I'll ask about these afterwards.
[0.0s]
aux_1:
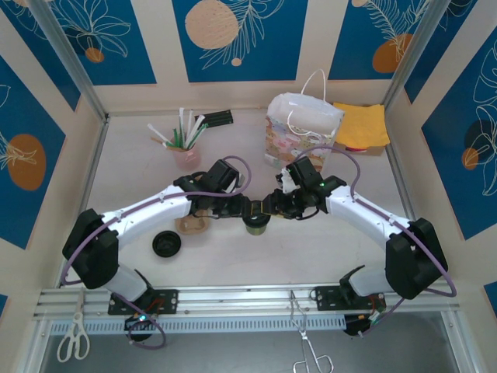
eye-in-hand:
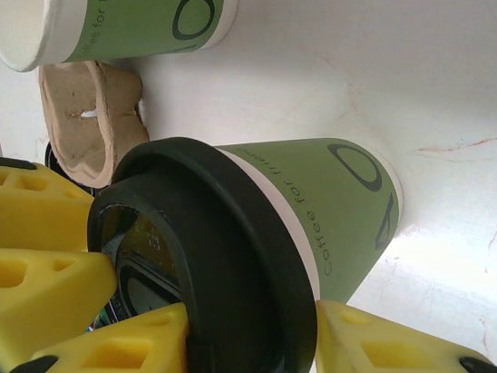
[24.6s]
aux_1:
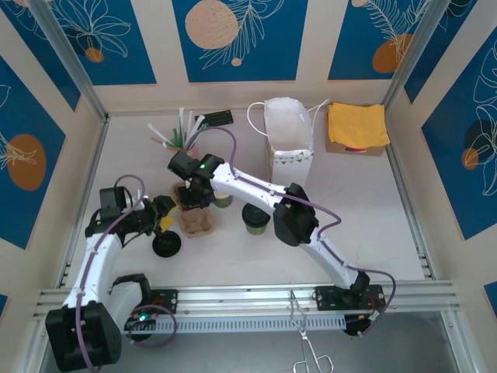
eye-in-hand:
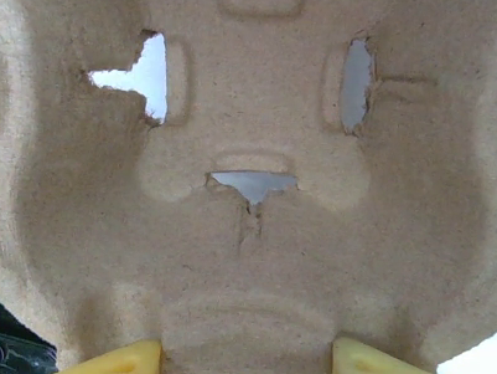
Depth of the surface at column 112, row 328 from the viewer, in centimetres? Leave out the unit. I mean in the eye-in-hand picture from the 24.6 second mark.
9.0
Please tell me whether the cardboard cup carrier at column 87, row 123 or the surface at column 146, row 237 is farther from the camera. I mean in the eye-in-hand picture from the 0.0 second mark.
cardboard cup carrier at column 87, row 123
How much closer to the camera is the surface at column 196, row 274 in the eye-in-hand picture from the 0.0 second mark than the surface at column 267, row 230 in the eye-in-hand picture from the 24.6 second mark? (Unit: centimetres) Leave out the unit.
2.1
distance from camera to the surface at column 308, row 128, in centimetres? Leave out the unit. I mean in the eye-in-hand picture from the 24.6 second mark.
10.8
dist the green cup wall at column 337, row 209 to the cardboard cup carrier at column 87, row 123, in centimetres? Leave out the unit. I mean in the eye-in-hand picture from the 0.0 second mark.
26.7
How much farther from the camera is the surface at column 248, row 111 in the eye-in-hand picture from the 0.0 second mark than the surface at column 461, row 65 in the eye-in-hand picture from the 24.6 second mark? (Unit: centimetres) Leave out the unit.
13.8
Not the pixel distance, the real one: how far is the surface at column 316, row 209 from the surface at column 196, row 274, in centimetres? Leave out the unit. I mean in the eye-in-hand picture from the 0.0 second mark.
4.5
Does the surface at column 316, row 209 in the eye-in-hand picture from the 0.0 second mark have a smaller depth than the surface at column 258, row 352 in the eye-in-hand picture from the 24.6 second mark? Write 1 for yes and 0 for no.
0
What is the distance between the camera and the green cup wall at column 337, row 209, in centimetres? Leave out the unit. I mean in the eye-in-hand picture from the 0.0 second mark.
11.6
